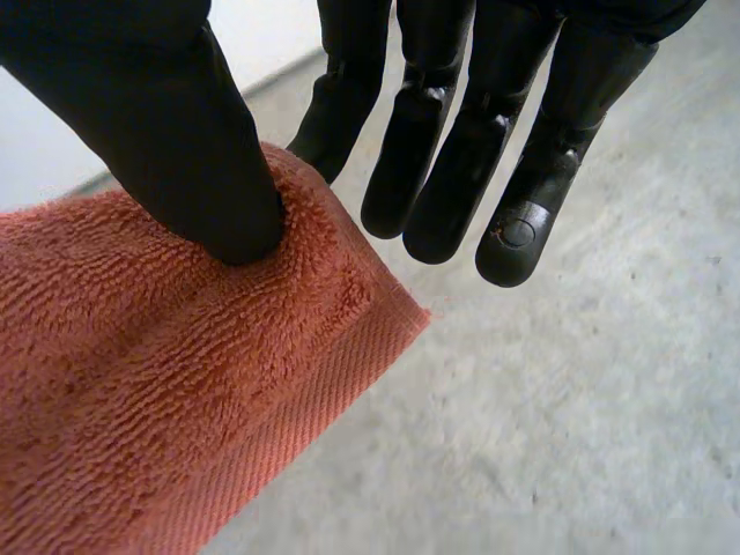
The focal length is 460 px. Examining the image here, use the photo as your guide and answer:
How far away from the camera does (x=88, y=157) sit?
88.7 cm

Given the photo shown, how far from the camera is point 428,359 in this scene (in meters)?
0.736

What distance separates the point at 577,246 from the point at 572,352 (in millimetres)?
189

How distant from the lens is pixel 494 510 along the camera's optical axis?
64.2 centimetres

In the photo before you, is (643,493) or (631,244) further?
(631,244)

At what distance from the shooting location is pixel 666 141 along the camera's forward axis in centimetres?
85.5

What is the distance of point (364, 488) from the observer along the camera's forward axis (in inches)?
26.40

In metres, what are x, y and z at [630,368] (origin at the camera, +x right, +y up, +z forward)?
(0.410, -0.146, 0.700)

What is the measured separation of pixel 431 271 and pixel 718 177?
54.9cm

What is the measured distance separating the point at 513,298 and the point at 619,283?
176mm

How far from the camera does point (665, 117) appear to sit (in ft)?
2.876

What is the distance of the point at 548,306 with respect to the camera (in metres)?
0.752

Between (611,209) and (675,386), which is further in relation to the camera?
(611,209)

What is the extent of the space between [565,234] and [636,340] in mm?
209

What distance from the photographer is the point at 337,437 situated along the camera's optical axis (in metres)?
0.703

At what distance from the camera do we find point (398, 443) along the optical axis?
0.690 metres

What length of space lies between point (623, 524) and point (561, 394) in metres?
0.184

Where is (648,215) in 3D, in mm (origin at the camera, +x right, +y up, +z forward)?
(498, 103, 799)

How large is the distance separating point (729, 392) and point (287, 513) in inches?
26.74

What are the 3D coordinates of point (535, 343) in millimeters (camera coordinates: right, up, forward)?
(272, -113, 729)
